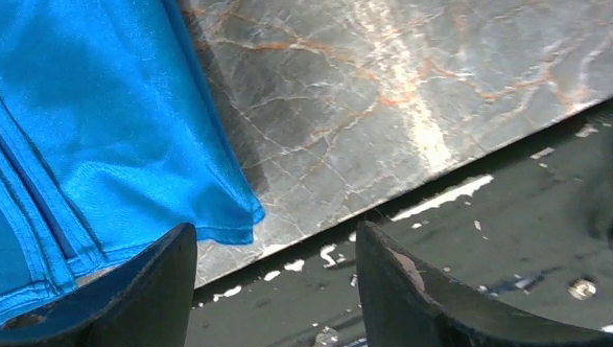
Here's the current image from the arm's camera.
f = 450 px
Find the depth of point column 16, row 96.
That's 17 centimetres.

How far away does point column 135, row 167 sit from the point where this was shot?
It's 18 centimetres away.

Say how much deeper point column 86, row 18 sits than point column 424, row 293.
7 centimetres more distance.

What's the distance between point column 424, row 293 and point column 135, row 167?
They're about 13 centimetres apart.

Guess how far point column 201, row 90 is from the lens.
Approximately 17 centimetres.

